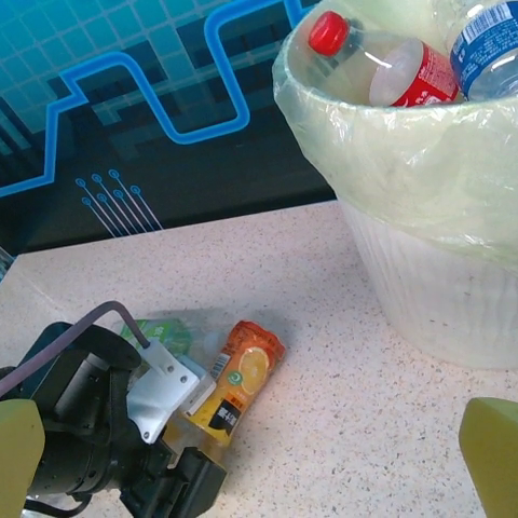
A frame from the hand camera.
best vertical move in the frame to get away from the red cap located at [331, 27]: down
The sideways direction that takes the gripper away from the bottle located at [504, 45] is left.
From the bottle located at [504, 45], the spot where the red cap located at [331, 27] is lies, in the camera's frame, 10.9 cm left, 3.6 cm up and 4.2 cm forward.
